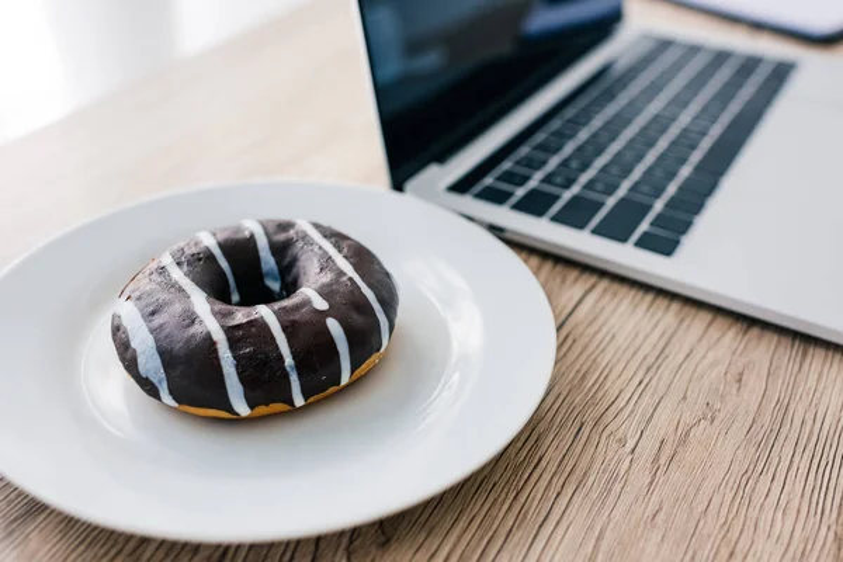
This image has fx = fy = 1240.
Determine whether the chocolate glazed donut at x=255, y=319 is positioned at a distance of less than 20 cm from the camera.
No.
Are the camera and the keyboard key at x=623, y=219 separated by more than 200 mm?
Yes.
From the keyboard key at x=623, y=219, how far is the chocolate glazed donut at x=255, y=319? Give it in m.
0.172 m.
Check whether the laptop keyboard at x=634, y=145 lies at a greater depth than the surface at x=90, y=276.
Yes.
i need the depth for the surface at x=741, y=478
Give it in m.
0.385 m.
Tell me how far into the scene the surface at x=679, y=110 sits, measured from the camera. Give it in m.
0.597 m.
